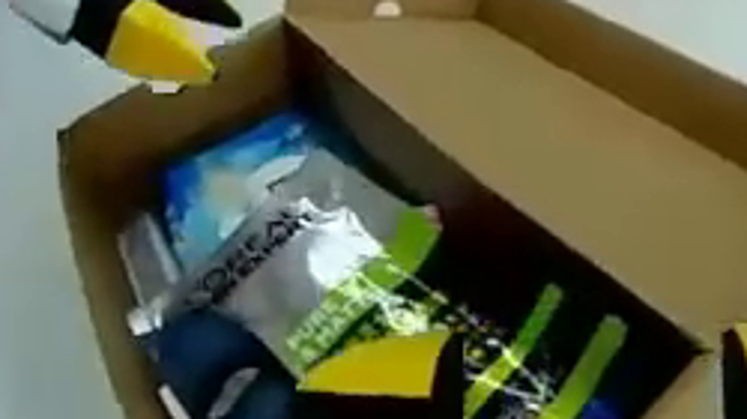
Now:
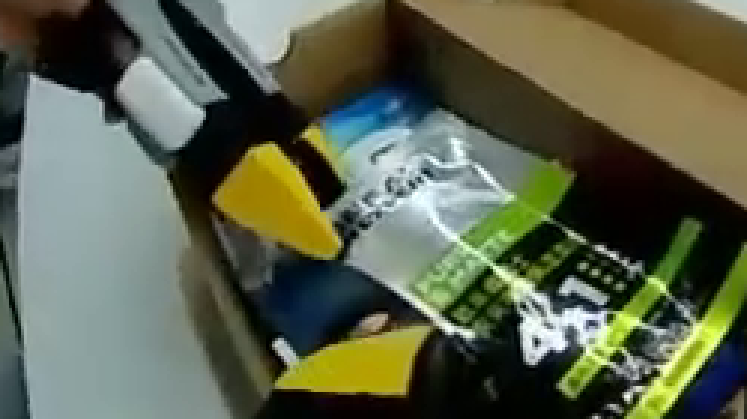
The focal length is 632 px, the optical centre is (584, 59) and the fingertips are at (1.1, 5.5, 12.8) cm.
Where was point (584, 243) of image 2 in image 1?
[445, 304]
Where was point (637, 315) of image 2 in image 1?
[494, 384]
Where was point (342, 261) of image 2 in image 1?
[221, 310]
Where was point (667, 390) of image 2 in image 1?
out of view
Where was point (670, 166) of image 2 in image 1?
[536, 225]
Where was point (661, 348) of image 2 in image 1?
out of view
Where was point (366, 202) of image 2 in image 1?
[248, 246]
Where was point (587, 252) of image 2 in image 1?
[447, 314]
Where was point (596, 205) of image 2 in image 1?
[459, 262]
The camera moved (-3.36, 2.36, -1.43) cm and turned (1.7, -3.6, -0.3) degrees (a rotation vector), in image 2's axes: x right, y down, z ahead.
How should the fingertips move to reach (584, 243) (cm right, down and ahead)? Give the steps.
Match in image 1: (445, 304)
Lens distortion: too large to triangulate
Estimated depth ≈ 20.8 cm
Right of the camera ≈ 0.0 cm
Down from the camera ≈ 6.3 cm
Offset = (right, down, depth) − fingertips = (0.0, 6.3, 20.8) − (1.1, 5.5, 12.8) = (-1.1, 0.8, 8.0) cm
If I closed now, would that point be between the fingertips? no
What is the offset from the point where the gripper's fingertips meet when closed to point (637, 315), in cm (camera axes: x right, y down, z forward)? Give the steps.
Match in image 1: (494, 384)
Lens distortion: too large to triangulate
Estimated depth ≈ 18.1 cm
Right of the camera ≈ 1.6 cm
Down from the camera ≈ 7.8 cm
Offset = (right, down, depth) − fingertips = (1.6, 7.8, 18.1) − (1.1, 5.5, 12.8) = (0.5, 2.3, 5.3) cm
If I closed now, would that point be between the fingertips? no
